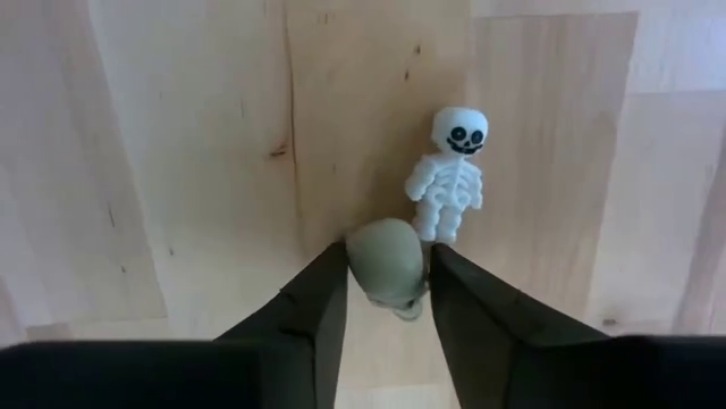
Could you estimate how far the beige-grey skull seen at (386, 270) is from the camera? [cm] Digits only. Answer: 9.3
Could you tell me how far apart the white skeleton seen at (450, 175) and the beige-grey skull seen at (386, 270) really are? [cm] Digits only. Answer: 2.9
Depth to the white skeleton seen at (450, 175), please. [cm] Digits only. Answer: 9.1
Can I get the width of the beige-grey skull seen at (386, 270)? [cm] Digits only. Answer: 1.8
